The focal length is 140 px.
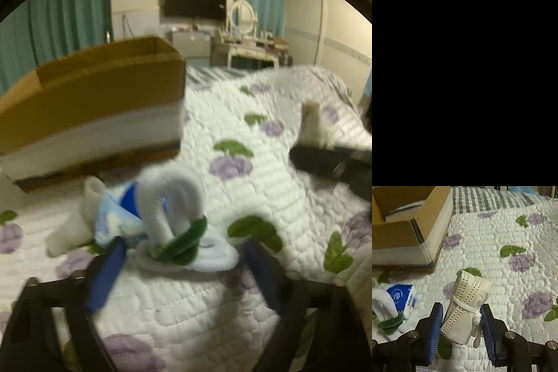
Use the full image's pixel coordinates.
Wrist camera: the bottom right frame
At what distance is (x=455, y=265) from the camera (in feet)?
0.780

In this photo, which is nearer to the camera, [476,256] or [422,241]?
[422,241]

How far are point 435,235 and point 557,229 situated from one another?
21.3 centimetres

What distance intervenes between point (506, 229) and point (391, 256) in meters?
0.217

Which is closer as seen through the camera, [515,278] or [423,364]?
[423,364]

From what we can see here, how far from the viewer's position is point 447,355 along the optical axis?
15.4 cm

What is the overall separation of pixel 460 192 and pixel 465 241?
228mm

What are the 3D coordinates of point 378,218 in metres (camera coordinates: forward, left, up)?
(0.311, 0.233, 0.158)

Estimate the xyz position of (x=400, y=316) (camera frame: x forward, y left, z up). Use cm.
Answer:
(15.8, 7.7, -4.6)

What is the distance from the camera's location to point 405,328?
0.176 meters

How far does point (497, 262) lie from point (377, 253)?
194 millimetres

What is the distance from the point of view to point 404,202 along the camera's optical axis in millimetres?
295

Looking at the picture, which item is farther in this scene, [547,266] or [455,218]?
[455,218]

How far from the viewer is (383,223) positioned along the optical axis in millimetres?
148

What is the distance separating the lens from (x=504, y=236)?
25.7cm

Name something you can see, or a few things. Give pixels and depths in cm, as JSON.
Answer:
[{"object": "plush toy", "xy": [384, 309], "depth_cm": 14.2}, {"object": "tissue pack", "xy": [402, 297], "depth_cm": 18.8}, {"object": "bedspread", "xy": [555, 265], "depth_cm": 18.8}, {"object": "rolled cream cloth", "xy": [464, 306], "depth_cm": 10.3}, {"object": "cardboard box", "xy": [386, 229], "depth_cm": 15.6}]

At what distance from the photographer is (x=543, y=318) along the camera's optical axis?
0.149 metres

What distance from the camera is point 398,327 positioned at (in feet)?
0.521
